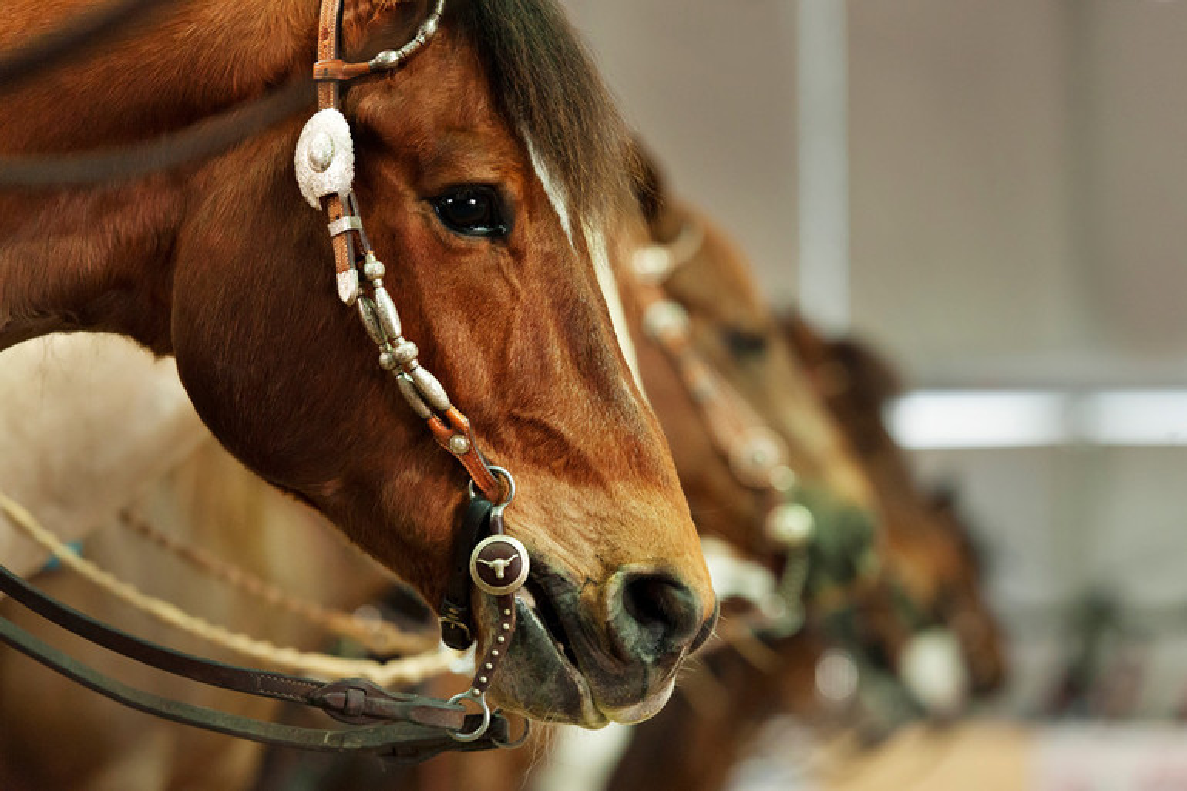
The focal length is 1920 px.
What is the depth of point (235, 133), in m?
1.35
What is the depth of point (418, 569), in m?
1.36
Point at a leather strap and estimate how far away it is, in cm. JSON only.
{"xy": [461, 577], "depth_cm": 133.4}
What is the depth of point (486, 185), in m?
1.35
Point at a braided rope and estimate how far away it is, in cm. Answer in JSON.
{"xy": [287, 600], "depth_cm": 188.8}
